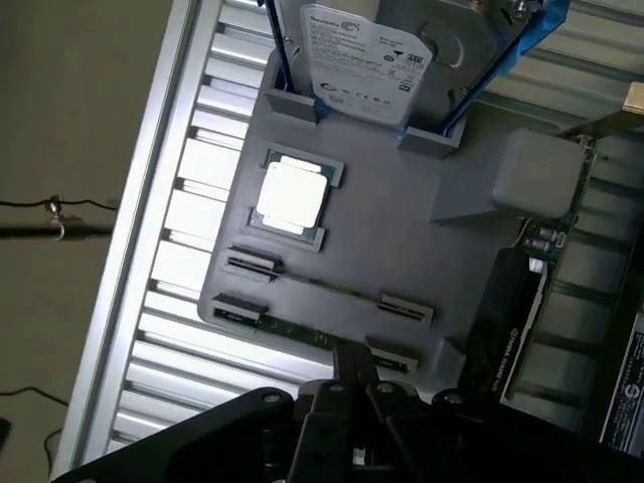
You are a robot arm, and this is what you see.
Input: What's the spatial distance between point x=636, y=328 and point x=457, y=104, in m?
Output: 0.204 m.
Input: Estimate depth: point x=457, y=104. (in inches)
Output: 8.4 in.
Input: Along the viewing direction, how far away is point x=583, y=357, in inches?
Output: 11.3 in.
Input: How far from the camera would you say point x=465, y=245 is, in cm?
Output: 28.0 cm.
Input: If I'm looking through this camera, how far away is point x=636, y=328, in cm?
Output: 27.0 cm.
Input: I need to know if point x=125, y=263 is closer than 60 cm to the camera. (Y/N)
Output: Y.
